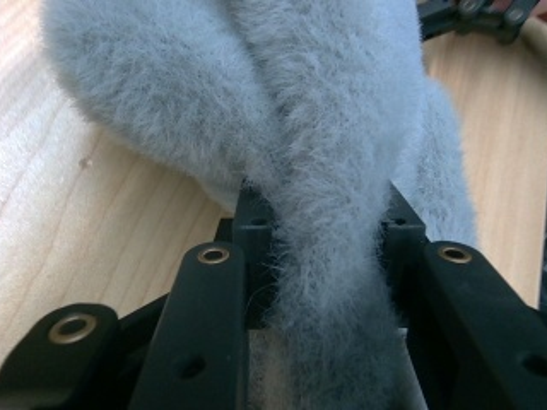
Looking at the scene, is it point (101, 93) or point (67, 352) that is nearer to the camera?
point (67, 352)

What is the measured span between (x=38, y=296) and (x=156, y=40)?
87mm

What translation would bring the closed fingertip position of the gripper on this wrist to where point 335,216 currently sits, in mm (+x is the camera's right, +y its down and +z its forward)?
(0, 1, -27)

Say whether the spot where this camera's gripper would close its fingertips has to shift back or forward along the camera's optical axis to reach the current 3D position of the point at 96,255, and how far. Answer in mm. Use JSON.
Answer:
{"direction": "forward", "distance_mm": 18}

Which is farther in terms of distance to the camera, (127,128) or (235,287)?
(127,128)

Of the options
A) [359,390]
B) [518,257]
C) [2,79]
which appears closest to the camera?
[359,390]

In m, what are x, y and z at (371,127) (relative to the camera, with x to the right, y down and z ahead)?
(0.024, -0.019, 0.091)

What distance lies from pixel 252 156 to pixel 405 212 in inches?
1.60

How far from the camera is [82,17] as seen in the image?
0.298 feet

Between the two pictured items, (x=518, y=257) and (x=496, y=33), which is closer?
(x=496, y=33)

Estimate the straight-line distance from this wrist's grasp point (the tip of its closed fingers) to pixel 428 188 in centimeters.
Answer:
4.1

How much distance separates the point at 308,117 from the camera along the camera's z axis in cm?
8.9

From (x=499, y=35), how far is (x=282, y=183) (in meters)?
0.174

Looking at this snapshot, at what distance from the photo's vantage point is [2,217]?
0.122m

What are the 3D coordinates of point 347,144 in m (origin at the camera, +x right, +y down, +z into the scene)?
(0.018, -0.015, 0.088)

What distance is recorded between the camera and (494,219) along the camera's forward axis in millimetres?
216

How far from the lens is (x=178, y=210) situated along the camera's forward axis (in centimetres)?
14.5

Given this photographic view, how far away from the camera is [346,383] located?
0.080 metres

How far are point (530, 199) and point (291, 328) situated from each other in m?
0.228

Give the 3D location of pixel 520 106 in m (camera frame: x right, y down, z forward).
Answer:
(0.182, -0.073, 0.265)

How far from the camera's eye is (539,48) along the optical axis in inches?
12.03

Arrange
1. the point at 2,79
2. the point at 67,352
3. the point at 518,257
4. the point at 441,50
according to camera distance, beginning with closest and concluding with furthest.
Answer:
1. the point at 67,352
2. the point at 2,79
3. the point at 518,257
4. the point at 441,50

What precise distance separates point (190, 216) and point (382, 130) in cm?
8.3

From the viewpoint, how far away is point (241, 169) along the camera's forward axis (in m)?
0.099

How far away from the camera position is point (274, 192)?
9.3 cm

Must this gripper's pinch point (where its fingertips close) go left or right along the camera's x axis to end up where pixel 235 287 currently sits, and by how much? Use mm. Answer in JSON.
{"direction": "left", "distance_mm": 21}

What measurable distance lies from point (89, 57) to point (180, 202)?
0.214ft
